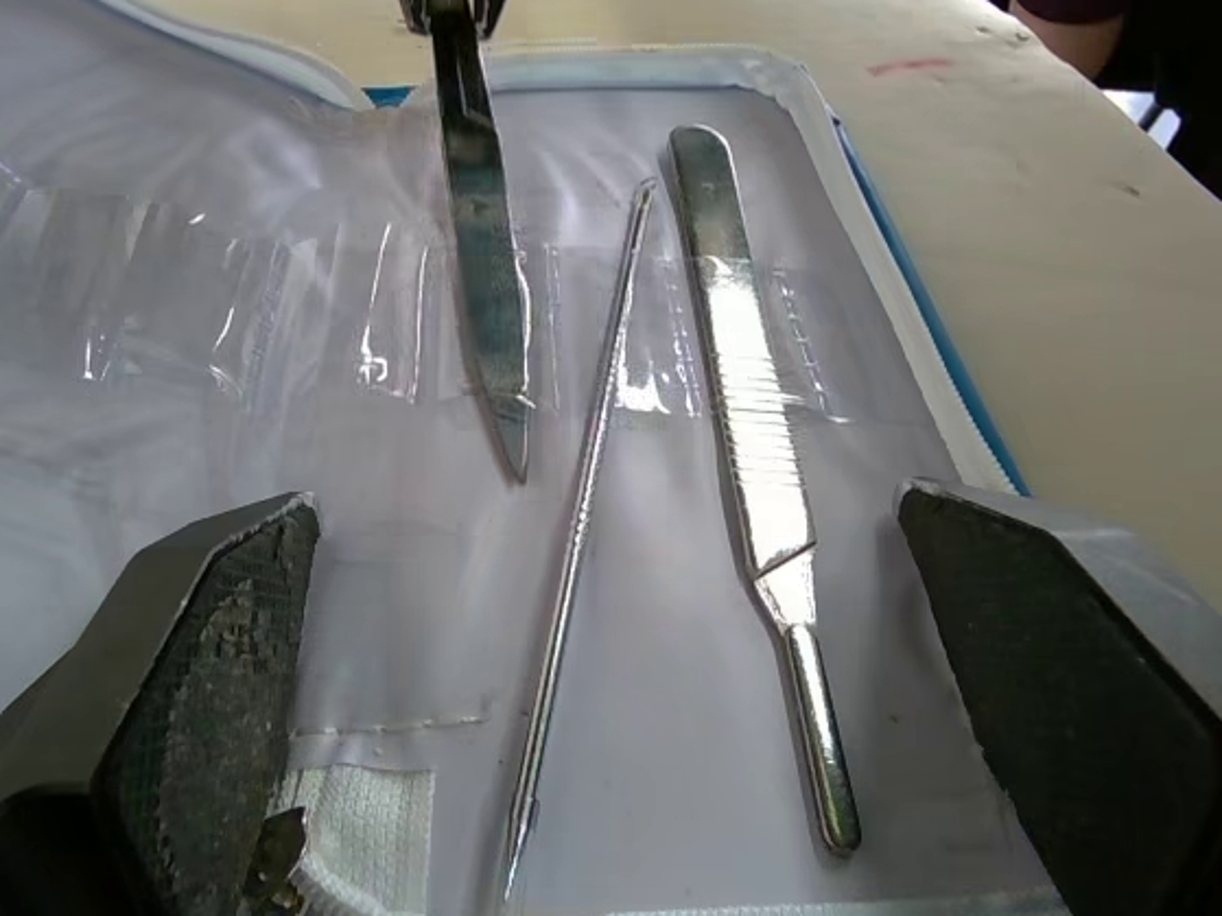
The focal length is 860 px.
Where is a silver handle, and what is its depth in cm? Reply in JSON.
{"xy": [836, 803], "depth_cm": 8.1}
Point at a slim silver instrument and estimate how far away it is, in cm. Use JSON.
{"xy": [772, 517], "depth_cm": 10.3}
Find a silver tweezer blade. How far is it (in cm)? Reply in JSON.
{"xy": [495, 315], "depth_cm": 12.3}
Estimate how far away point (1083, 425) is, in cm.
11.4
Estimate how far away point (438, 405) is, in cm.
11.5
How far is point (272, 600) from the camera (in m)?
0.082
